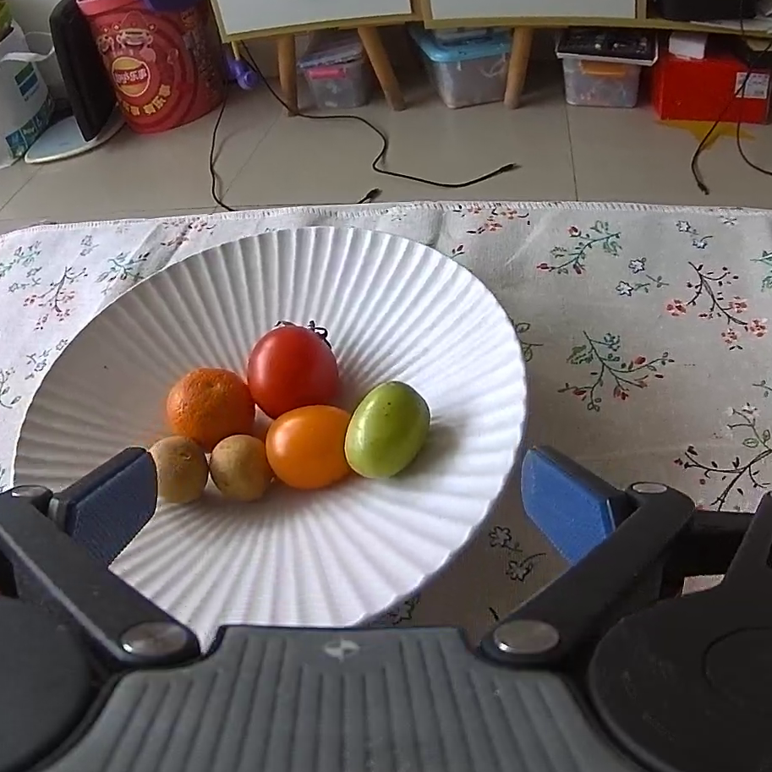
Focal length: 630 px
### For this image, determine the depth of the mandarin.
246 millimetres.

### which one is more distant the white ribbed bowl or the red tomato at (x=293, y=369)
The white ribbed bowl.

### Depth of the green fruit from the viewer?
213 millimetres.

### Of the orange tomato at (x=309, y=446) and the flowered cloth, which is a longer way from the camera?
The flowered cloth.

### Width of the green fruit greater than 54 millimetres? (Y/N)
N.

